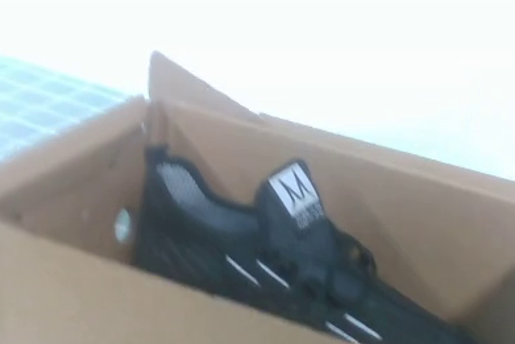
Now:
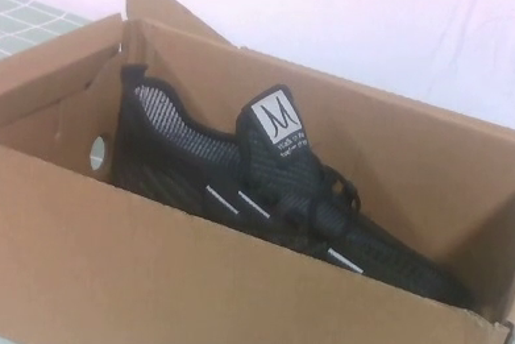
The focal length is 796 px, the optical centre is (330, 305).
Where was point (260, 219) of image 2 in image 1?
[278, 288]
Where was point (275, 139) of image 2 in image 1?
[293, 211]
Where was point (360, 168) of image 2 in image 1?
[374, 233]
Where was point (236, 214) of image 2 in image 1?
[255, 283]
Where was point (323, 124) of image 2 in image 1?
[338, 191]
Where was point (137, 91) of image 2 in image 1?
[159, 168]
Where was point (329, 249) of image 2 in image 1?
[347, 315]
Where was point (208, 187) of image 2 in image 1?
[228, 258]
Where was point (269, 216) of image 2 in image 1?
[287, 285]
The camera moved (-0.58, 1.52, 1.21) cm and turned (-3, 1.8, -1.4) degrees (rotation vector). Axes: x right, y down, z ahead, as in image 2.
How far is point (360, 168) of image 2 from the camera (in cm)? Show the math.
Same point in image 1: (374, 233)
Lens distortion: small
Corrected for the turn = (374, 233) rotated by (3, -1.8, 1.4) degrees = (351, 192)
Shift in y = 192 - 168 = 24 px
Pixels from centre = 192 - 305 = -113 px
Depth = (focal length * move down - pixels from centre * move ahead) / shift = (796 * 1.52 - (-113) * 1.21) / 24 = (1209.92 - (-136.73)) / 24 = 1346.65 / 24 = 56.1 cm
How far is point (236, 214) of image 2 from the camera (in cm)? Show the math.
Same point in image 1: (255, 283)
Lens distortion: small
Corrected for the turn = (255, 283) rotated by (3, -1.8, 1.4) degrees = (231, 239)
Shift in y = 239 - 214 = 25 px
Pixels from centre = 239 - 305 = -66 px
Depth = (focal length * move down - pixels from centre * move ahead) / shift = (796 * 1.52 - (-66) * 1.21) / 25 = (1209.92 - (-79.86)) / 25 = 1289.78 / 25 = 51.6 cm
